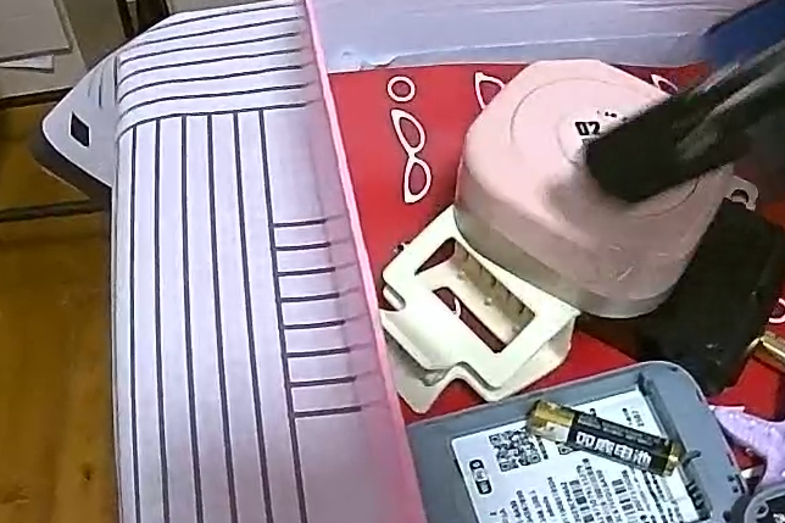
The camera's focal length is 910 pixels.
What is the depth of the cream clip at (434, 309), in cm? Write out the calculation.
Physical size ≈ 5.5 cm
Opposite edges: (384, 268), (527, 387)
Size in the image = √((527 − 384)² + (387 − 268)²) = 186 px
Depth = focal length × physical size / size in the image = 910 × 5.5 / 186 = 26.9 cm
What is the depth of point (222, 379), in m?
0.282
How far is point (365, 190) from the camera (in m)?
0.298
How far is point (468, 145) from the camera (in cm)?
24.7
